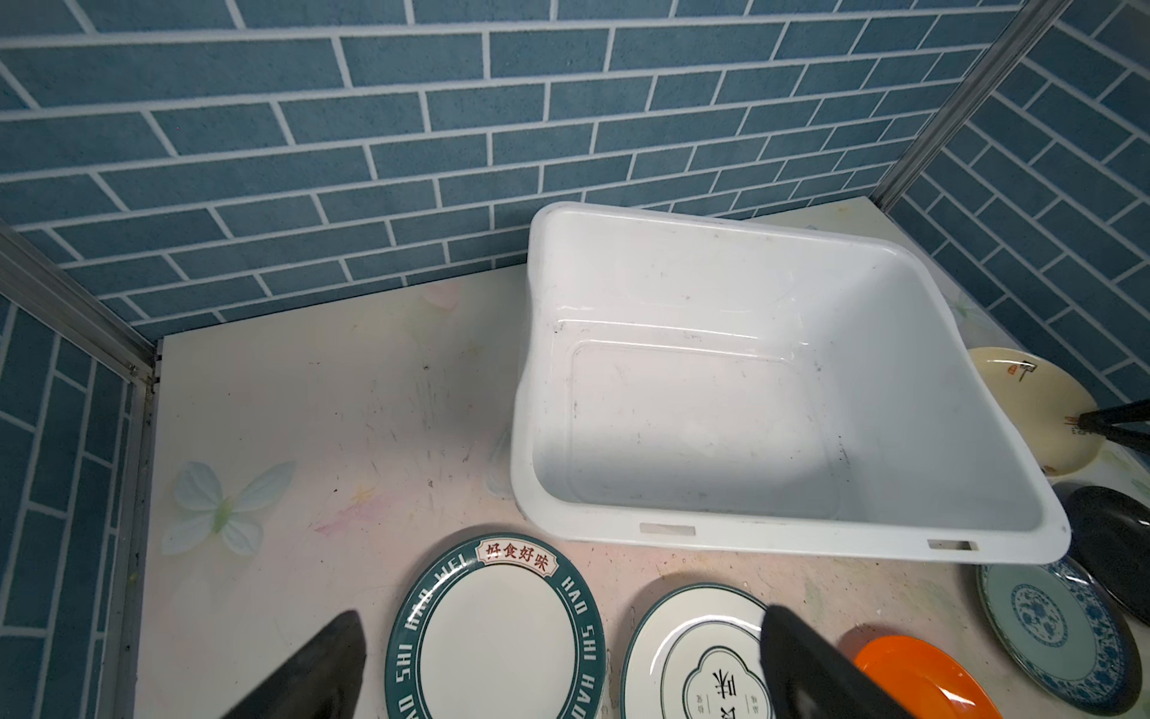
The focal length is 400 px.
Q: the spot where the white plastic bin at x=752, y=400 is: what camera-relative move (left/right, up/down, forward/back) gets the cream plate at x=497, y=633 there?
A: Right by 29.4 cm, up by 18.6 cm and forward by 14.7 cm.
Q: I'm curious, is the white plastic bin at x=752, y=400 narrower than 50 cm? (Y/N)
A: Y.
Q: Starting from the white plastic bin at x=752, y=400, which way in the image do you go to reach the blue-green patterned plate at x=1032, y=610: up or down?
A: Down.
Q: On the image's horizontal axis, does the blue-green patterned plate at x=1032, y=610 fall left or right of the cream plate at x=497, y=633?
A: Right.
